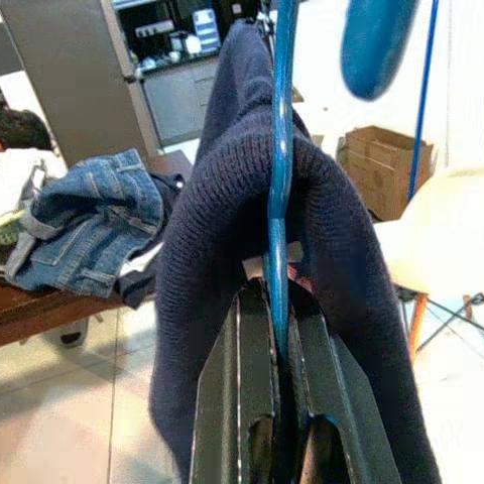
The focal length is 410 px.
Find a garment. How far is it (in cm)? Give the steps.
Position in the image: (97, 216)
Edge pixels: (40, 288), (140, 160)
Size in the image = sqrt((140 - 40)**2 + (288 - 160)**2) = 162 px
True size ~ 29.3 cm
Distance = focal length * true size / size in the image = 410 * 29.3 / 162 = 74.2 cm
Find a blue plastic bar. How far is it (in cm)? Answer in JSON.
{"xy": [280, 299], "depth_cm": 8.4}
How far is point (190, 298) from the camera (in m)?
0.110
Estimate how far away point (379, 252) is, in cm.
10.1
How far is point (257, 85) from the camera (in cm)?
12.5
